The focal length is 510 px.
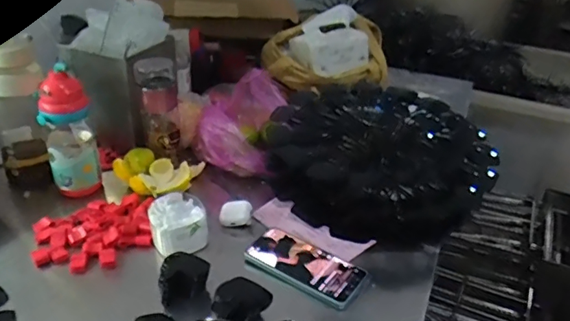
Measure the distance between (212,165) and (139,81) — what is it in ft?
0.628

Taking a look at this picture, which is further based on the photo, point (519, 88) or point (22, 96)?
point (519, 88)

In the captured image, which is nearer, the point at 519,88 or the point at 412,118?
the point at 412,118

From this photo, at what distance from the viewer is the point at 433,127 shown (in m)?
0.936

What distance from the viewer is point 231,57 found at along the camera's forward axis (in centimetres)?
122.3

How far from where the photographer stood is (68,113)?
78.1cm

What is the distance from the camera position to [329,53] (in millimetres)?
1077

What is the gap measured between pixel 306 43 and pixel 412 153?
1.261ft

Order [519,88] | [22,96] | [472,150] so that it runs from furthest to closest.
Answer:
[519,88] > [472,150] > [22,96]

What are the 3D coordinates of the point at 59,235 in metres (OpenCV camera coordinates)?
(-0.326, 0.109, 0.740)

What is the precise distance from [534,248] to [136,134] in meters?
0.973

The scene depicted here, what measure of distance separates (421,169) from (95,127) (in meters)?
0.598

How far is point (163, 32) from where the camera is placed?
0.954m

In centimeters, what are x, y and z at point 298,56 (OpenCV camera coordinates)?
(3.1, -22.8, 111.9)

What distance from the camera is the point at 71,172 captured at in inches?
32.33

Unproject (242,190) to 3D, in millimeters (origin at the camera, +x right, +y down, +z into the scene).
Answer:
(-72, 51, 873)

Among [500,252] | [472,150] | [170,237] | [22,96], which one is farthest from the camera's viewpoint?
[500,252]

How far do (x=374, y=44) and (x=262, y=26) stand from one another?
281 mm

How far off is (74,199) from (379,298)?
0.530 metres

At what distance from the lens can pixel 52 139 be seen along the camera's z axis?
2.741ft

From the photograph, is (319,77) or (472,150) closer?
(472,150)

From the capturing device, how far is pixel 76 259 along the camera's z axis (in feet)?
2.306

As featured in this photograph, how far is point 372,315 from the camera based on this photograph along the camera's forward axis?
2.618 ft
